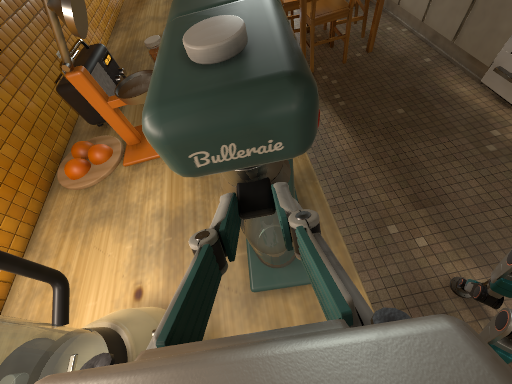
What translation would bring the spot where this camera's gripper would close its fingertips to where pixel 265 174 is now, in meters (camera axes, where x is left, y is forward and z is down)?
(-0.007, 0.014, -0.029)

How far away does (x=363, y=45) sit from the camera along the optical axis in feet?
7.60

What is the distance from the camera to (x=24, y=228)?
0.56 m

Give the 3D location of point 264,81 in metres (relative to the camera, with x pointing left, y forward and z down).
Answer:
(-0.004, 0.109, -0.053)

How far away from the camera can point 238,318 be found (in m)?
0.39

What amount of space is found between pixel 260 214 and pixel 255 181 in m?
0.03

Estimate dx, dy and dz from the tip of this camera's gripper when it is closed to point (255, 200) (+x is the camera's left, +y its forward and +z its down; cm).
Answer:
(0.1, 0.6, -0.8)

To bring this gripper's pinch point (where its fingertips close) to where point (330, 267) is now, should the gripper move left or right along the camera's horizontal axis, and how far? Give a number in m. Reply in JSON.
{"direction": "right", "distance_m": 0.028}

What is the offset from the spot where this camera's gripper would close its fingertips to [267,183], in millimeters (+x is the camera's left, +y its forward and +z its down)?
(-9, 13, -21)

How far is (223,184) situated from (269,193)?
5.6 cm

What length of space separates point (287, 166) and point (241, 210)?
2.69 inches

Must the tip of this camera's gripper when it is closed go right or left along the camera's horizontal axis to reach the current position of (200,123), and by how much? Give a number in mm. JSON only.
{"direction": "left", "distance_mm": 28}

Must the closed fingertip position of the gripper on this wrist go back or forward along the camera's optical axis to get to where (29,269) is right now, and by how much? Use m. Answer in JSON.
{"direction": "forward", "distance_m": 0.071}

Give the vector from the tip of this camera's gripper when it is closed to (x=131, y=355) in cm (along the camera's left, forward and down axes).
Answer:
(15.8, 11.4, 19.3)

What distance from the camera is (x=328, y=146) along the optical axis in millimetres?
1706

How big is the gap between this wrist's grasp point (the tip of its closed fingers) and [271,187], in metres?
0.02

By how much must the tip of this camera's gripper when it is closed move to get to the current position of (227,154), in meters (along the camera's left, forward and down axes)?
(0.017, -0.043, -0.036)

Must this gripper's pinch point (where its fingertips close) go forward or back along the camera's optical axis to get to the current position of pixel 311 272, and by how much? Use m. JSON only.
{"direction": "back", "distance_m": 0.072}

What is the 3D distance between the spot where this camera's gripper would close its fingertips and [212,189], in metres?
0.39

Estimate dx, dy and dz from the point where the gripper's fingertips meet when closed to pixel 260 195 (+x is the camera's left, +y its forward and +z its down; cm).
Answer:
(-0.3, 0.8, -1.2)
